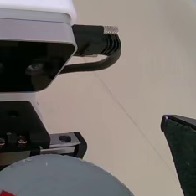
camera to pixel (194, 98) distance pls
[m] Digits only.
0.504

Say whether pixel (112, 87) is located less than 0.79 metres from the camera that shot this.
yes

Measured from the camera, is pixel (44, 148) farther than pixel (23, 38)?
yes

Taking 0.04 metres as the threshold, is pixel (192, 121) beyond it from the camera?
yes

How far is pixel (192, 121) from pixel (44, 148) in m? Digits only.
0.066

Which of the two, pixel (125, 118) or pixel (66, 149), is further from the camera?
pixel (125, 118)

